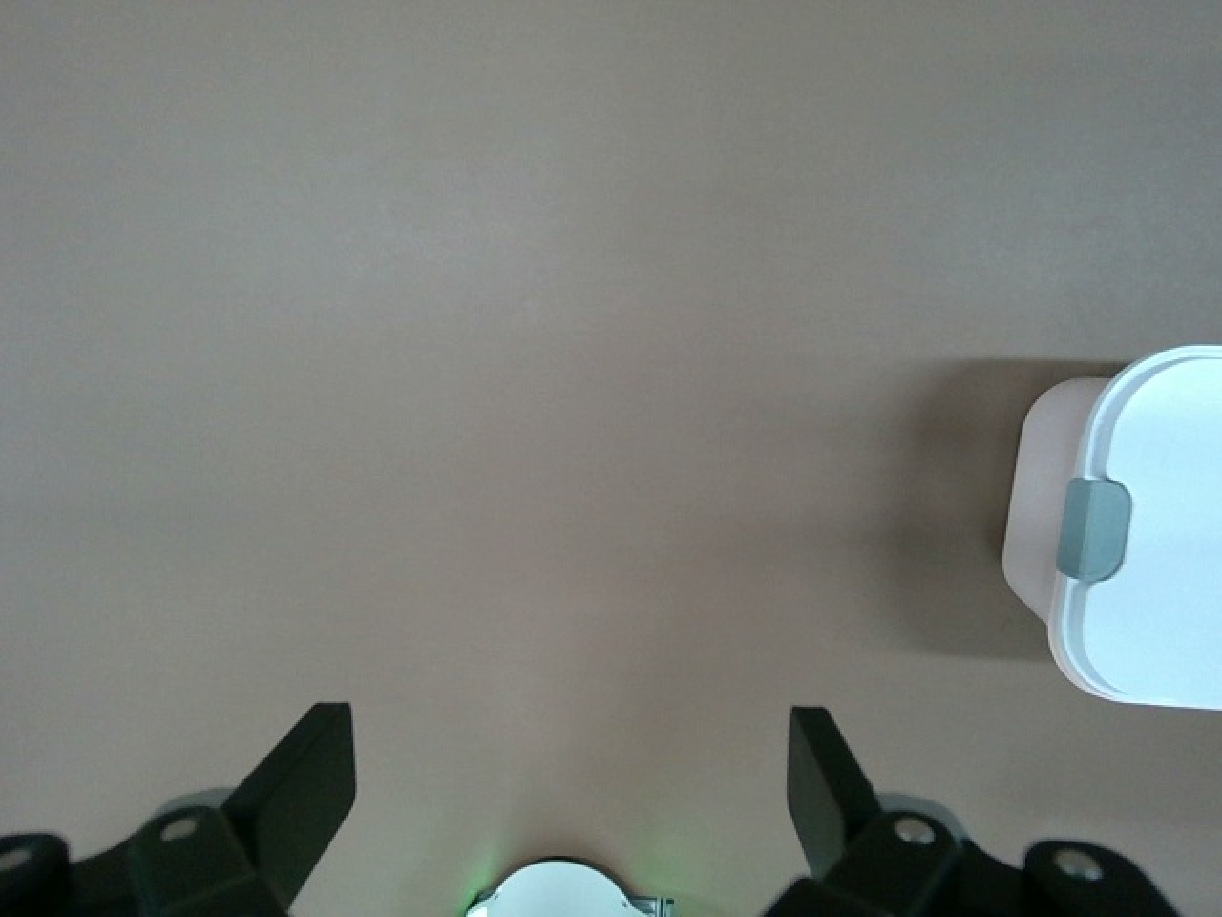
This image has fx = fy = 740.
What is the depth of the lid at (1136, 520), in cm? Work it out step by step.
Real size ≈ 22.6 cm
Edge pixels: (1136, 363), (1136, 702)
Size in the image = 702 - 363 = 339 px
Distance = focal length × real size / size in the image = 740 × 22.6 / 339 = 49.3 cm
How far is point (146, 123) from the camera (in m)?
0.59
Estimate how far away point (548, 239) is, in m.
0.60
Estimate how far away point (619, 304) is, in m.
0.61
